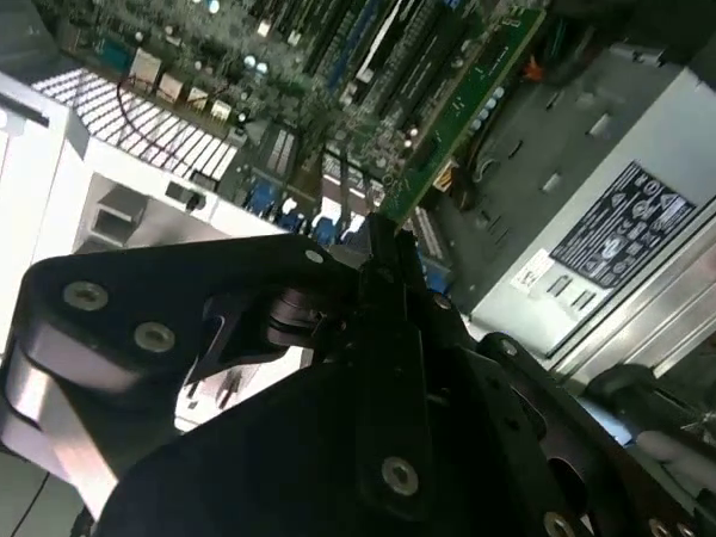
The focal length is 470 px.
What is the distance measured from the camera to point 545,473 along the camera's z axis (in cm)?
7.6

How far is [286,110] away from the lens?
0.36m

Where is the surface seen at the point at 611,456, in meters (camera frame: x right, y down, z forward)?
(0.051, 0.038, 0.095)

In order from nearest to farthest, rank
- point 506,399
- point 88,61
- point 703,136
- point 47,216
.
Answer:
point 506,399, point 703,136, point 88,61, point 47,216

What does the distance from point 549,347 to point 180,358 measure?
27.4 cm

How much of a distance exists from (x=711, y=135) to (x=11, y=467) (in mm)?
1693

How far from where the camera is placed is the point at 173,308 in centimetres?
7.9

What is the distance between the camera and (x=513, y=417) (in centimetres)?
8.6

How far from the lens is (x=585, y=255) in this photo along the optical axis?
26.6cm

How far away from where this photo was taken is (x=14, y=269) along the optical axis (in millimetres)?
449

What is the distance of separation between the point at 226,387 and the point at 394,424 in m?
0.47

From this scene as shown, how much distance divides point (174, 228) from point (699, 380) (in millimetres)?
1937

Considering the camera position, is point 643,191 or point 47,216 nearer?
point 643,191

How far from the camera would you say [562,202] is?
0.831ft

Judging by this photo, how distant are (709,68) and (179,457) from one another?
0.27 metres

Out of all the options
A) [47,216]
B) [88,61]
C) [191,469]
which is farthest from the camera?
[47,216]

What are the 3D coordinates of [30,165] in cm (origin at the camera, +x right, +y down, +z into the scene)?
(-27.9, -8.8, 39.6)

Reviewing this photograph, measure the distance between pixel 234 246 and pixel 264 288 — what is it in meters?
0.01

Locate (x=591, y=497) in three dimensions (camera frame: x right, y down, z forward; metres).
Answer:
(0.047, 0.046, 0.094)

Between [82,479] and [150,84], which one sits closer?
[82,479]

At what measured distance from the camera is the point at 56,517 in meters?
1.43

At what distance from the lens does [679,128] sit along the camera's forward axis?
231 millimetres

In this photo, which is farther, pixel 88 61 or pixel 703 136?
pixel 88 61
